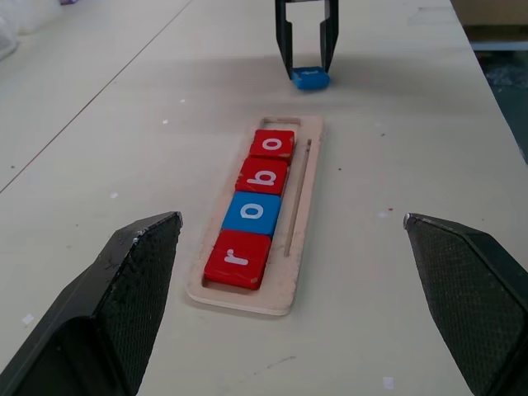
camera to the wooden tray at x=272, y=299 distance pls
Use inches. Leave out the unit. 6.4
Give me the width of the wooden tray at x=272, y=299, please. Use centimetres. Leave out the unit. 5.8
